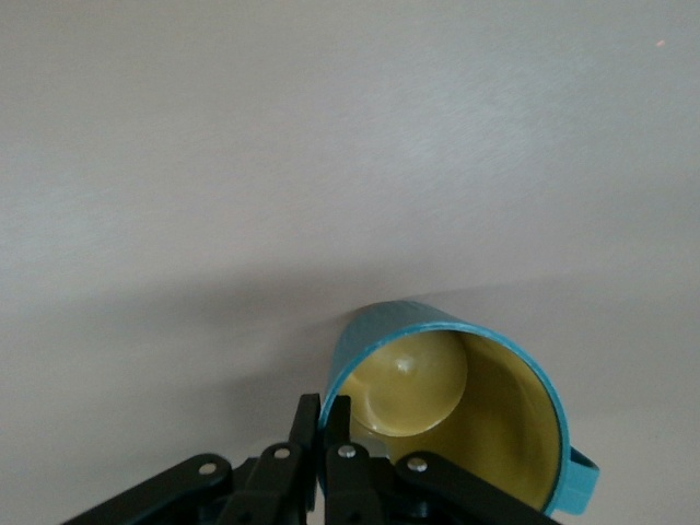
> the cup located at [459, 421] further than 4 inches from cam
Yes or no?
Yes.
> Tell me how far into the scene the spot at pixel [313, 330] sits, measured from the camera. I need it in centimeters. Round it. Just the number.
24
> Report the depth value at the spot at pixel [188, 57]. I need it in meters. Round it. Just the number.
0.22
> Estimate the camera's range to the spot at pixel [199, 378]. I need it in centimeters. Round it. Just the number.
24
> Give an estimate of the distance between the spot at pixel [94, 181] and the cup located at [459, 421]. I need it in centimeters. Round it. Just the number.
23
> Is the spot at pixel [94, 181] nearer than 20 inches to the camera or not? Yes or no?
Yes.
